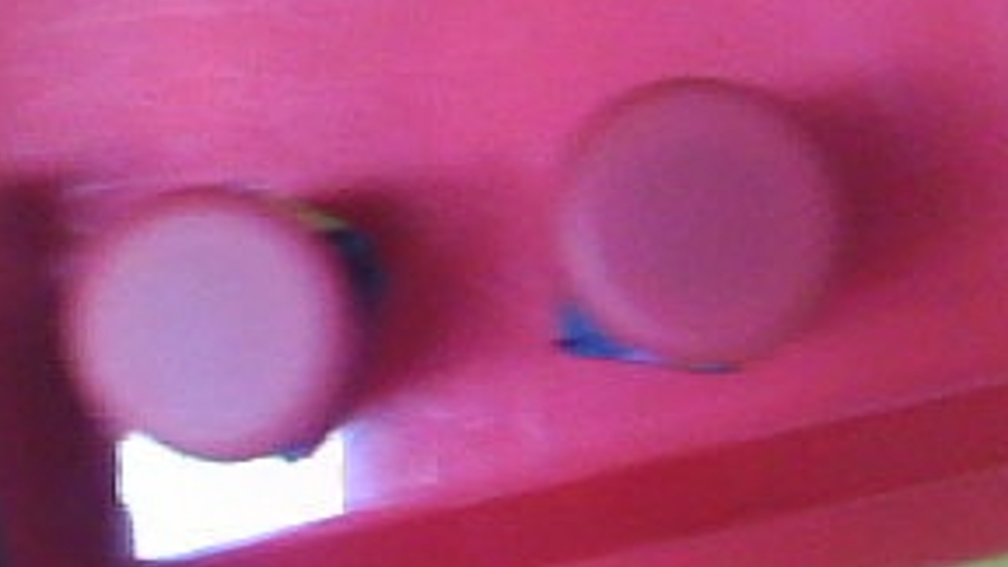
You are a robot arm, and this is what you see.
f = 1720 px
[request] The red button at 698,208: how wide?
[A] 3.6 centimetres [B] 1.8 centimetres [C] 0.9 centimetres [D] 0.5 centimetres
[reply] [A]
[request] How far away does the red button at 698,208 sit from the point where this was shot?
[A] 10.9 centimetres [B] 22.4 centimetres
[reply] [B]
